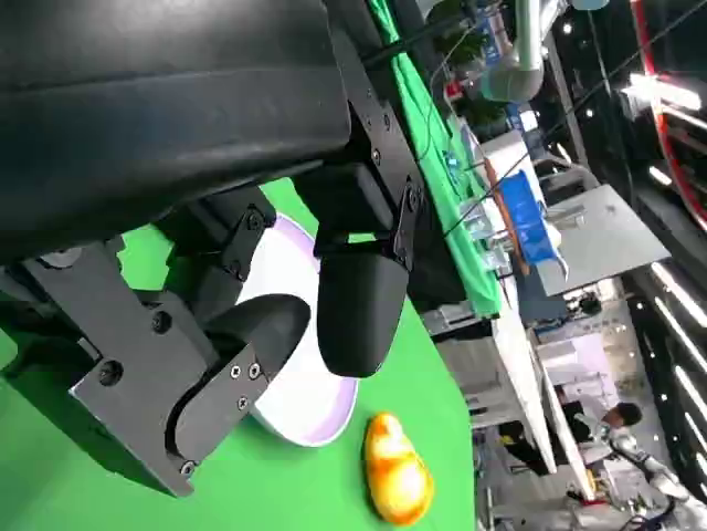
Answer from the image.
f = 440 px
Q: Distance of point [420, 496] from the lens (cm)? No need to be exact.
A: Roughly 39 centimeters from the viewpoint.
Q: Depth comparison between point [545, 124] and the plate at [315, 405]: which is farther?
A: Point [545, 124] is the more distant one.
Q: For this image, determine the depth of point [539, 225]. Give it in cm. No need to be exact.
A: Close to 105 centimeters.
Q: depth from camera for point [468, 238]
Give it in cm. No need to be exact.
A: Around 104 centimeters.
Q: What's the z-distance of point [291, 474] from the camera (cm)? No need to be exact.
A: Approximately 32 centimeters.
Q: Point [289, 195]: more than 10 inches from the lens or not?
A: Yes
